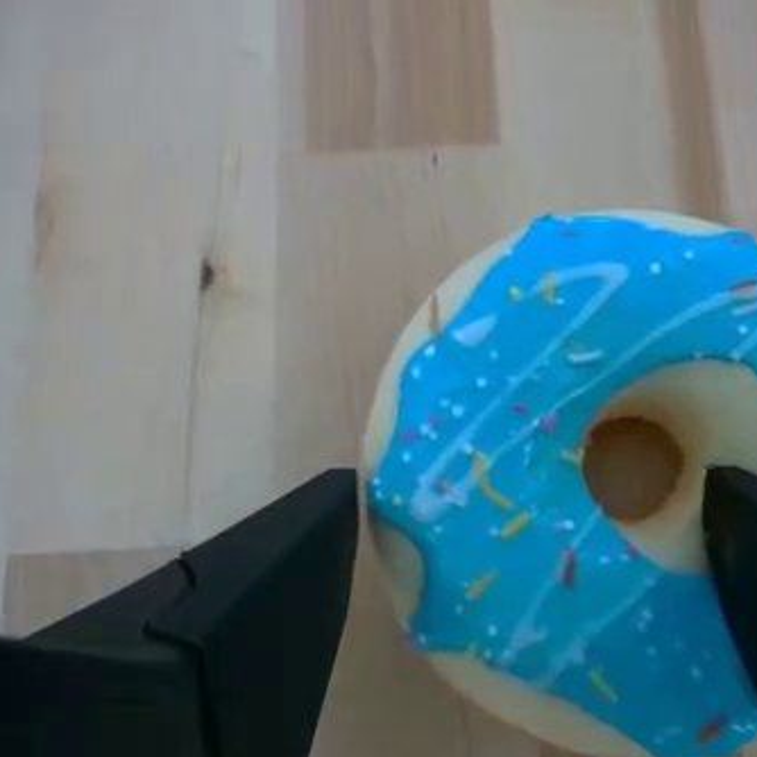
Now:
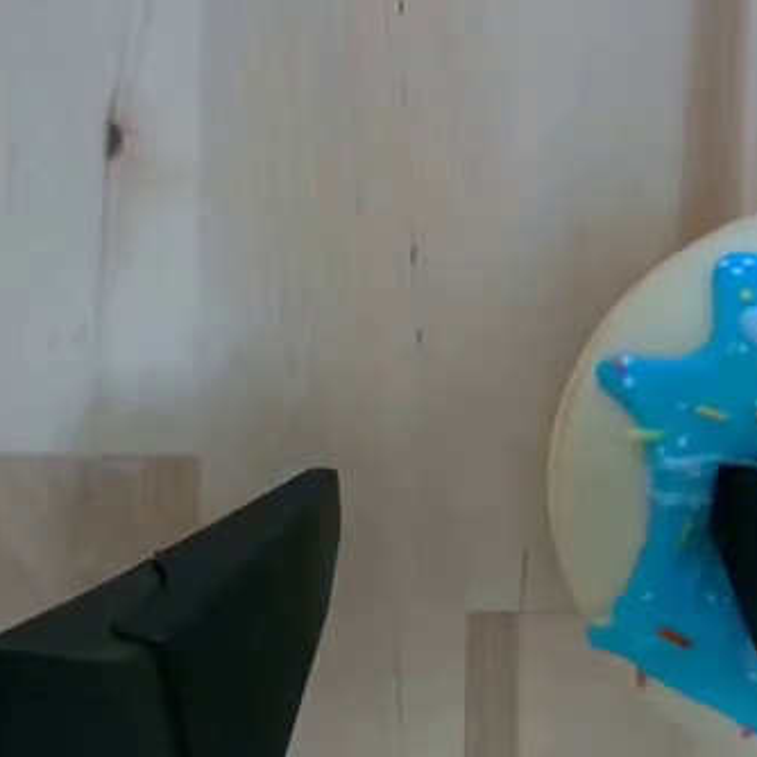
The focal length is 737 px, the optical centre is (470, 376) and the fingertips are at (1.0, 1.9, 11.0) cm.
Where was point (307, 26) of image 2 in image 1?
[360, 180]
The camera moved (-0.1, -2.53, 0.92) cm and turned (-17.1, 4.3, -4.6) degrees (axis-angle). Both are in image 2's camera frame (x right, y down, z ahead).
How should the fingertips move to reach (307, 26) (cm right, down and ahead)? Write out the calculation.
Same point in image 1: (360, 180)
Lens distortion: small
Corrected for the turn = (360, 180) rotated by (17.1, -4.3, 4.6) degrees = (311, -102)
Parallax in y = -102 - 26 = -128 px
Pixels from centre = -102 - 376 = -478 px
Depth = (focal length · move down - pixels from centre · move ahead) / parallax = (737 · (-2.53) - (-478) · 0.92) / (-128) = (-1864.61 - (-439.76)) / (-128) = -1424.85 / (-128) = 11.1 cm
Right of the camera = (x - centre x) · depth / focal length = (307 - 470) · 11.1 / 737 = -2.5 cm
Down from the camera = (y - centre y) · depth / focal length = (26 - 376) · 11.1 / 737 = -5.3 cm
Offset = (right, down, depth) - fingertips = (-2.5, -5.3, 11.1) - (1.0, 1.9, 11.0) = (-3.5, -7.2, 0.1) cm
If I closed now, would that point be between the fingertips? no
